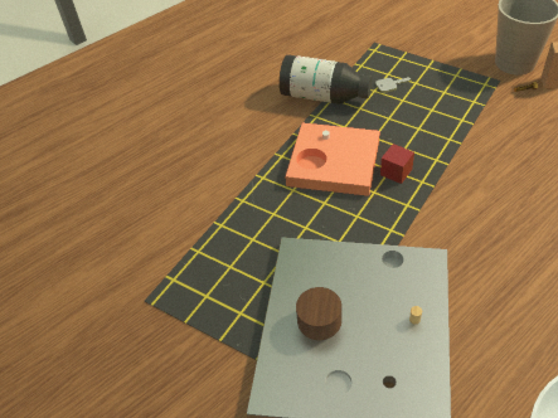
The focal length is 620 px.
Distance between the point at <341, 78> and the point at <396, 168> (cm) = 15.7
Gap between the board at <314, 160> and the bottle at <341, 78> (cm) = 4.8
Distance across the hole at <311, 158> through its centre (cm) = 3.8
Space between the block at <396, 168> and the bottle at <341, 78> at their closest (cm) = 10.2
